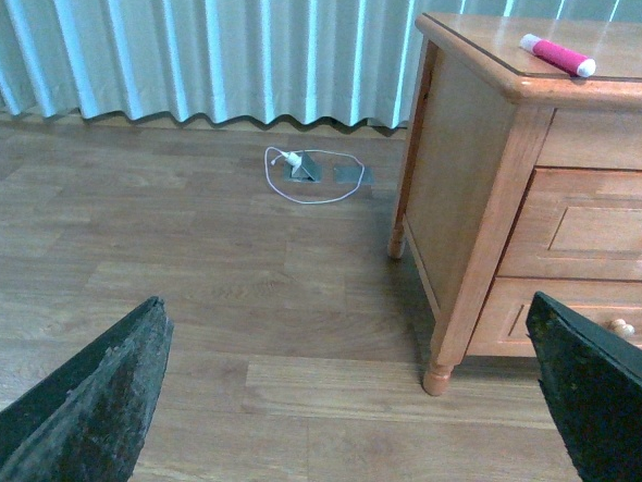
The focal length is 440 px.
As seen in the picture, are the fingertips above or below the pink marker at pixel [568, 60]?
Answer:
In the picture, the fingertips are below the pink marker at pixel [568, 60].
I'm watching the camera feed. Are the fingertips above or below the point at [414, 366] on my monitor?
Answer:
In the shot, the fingertips are above the point at [414, 366].
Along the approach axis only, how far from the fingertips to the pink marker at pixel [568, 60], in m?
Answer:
0.345 m forward.
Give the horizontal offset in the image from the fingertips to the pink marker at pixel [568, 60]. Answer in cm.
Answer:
My estimate is 23.9 cm to the right.
